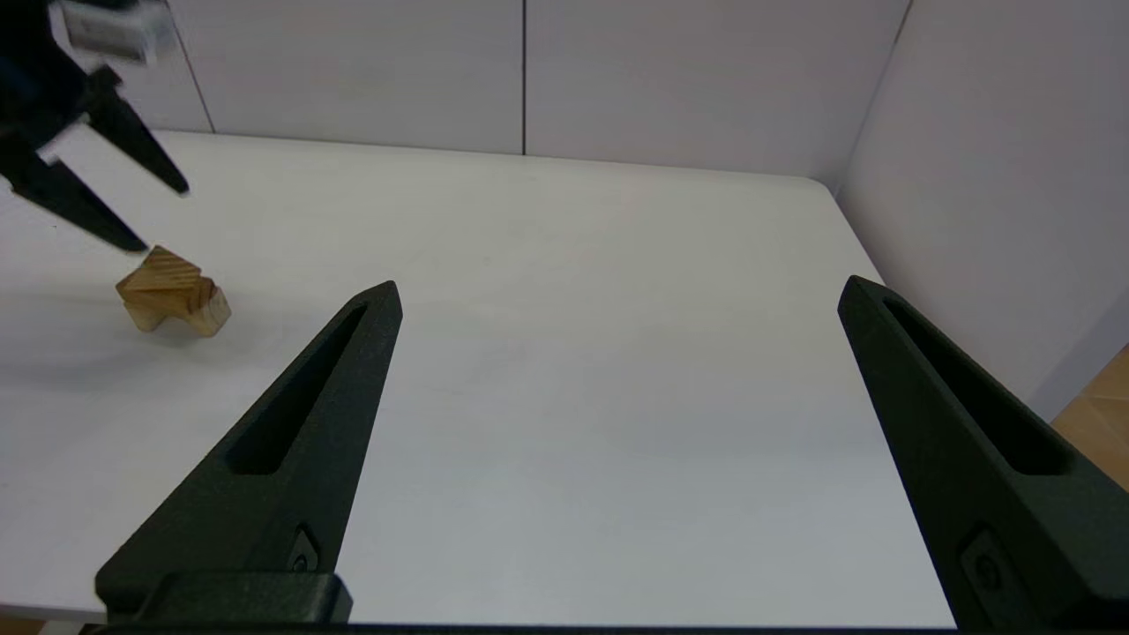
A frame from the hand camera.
Could you tell me whether the block at (172,295) would fit into a gap 5 cm wide? Write 1 for yes and 0 for no.

0

what is distance of the block at (172,295) to the camera

About 41.4 cm

